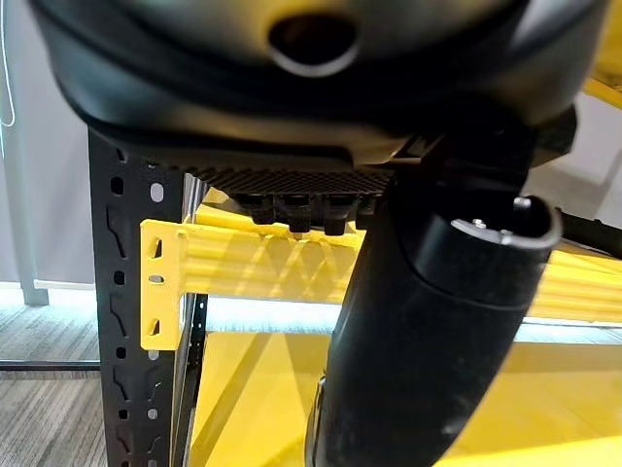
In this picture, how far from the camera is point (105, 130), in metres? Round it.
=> 0.05 m
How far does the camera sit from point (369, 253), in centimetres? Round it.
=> 7 cm
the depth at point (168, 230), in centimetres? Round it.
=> 21 cm
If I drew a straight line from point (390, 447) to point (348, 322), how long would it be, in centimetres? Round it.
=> 3 cm
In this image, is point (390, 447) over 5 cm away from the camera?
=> Yes
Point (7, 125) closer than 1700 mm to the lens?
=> Yes
